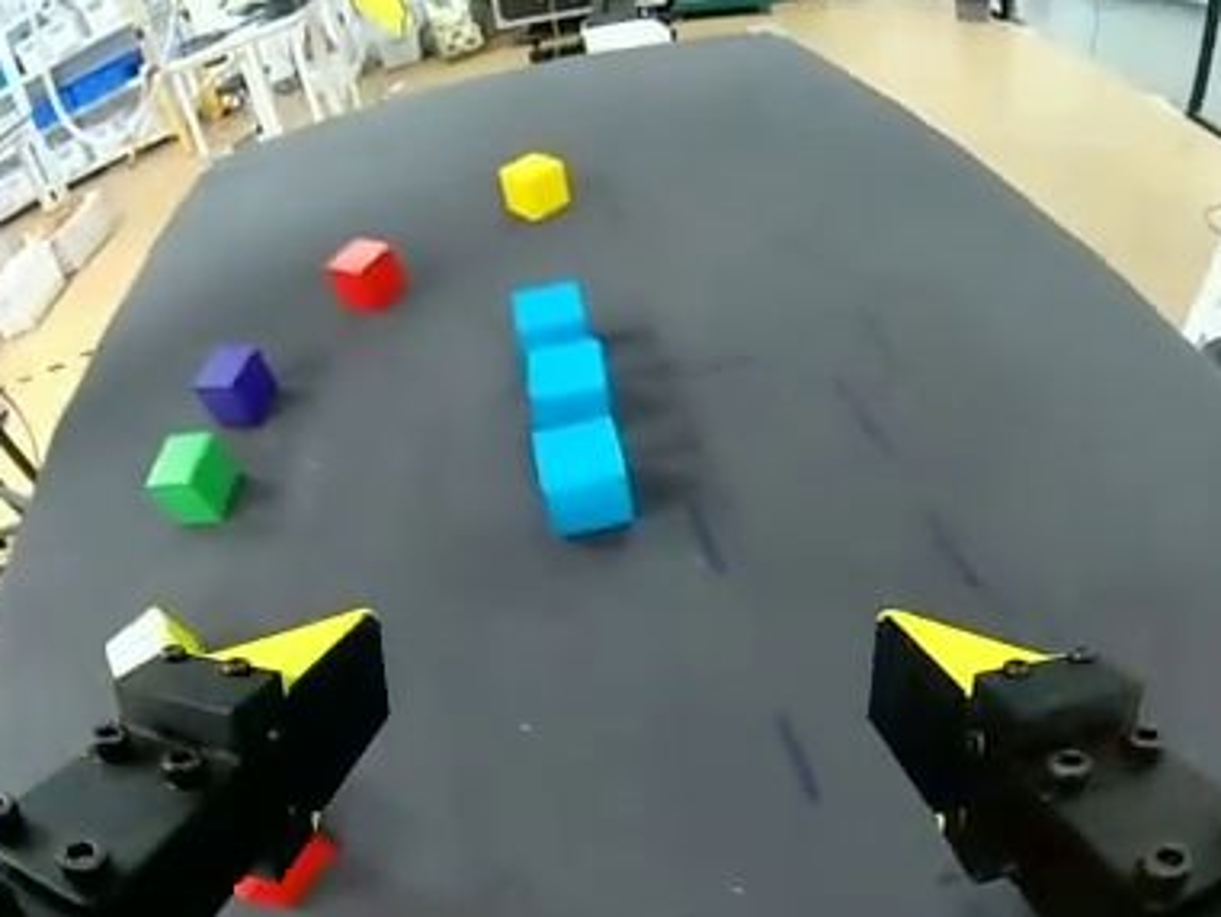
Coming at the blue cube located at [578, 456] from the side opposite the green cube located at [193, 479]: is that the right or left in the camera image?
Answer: Right.
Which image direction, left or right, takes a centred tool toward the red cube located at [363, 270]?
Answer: Left.
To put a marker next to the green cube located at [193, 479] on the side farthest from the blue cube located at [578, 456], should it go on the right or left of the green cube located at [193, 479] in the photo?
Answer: Left.
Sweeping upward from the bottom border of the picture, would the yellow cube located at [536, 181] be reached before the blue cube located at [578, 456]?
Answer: No.
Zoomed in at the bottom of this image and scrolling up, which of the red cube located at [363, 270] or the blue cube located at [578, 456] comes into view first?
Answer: The blue cube.
